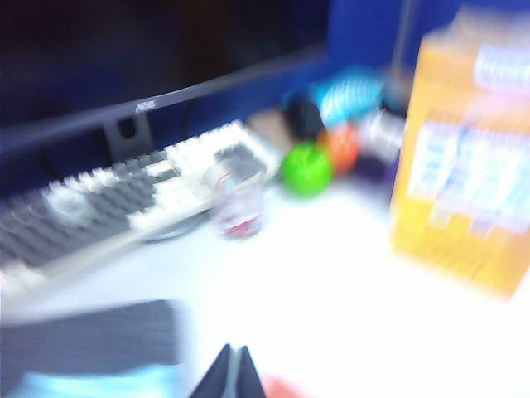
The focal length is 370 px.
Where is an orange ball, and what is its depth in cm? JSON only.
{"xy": [339, 141], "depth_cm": 59.5}
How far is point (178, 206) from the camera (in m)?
0.52
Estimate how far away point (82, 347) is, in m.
0.38
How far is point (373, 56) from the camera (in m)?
0.88
